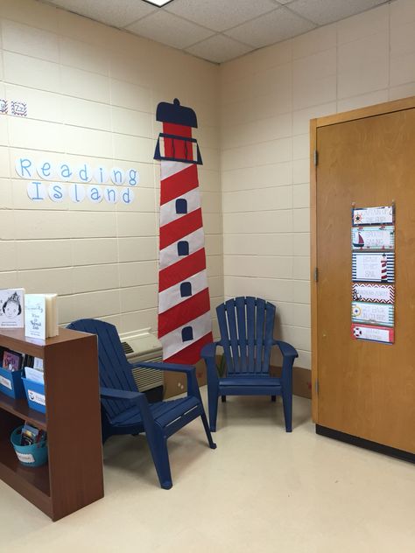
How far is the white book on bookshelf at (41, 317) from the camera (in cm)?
256.8
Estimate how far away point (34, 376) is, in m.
2.572
